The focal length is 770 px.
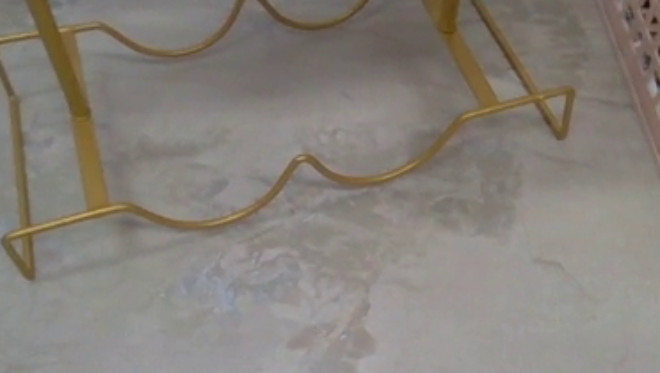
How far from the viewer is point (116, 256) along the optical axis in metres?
0.451

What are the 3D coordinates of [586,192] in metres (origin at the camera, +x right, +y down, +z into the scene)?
(0.158, 0.005, 0.474)

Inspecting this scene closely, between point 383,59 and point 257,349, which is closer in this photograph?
point 257,349

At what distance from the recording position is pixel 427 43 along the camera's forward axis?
1.833ft

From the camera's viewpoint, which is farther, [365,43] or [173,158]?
[365,43]

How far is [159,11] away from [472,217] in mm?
285

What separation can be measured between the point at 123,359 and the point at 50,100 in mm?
210

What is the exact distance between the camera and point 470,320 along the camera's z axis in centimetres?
42.0

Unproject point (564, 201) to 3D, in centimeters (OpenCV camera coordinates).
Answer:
(14.4, 1.0, 47.1)

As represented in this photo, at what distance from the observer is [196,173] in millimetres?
489

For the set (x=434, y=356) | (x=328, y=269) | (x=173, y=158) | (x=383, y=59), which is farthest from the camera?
(x=383, y=59)

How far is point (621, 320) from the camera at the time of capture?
419 mm

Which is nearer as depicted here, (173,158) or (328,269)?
(328,269)

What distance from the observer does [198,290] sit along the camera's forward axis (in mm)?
436

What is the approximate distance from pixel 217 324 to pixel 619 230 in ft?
0.802

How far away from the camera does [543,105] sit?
511 millimetres

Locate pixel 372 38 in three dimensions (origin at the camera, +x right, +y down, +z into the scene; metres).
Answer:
(0.030, -0.104, 0.563)

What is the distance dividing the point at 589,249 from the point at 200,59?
29.4 cm

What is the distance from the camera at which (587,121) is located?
0.511 metres

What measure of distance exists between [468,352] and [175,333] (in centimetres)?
16.2

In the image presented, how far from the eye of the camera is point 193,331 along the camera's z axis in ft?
1.375

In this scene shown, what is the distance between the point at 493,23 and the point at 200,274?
0.928 ft

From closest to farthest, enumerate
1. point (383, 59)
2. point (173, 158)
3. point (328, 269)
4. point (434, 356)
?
1. point (434, 356)
2. point (328, 269)
3. point (173, 158)
4. point (383, 59)
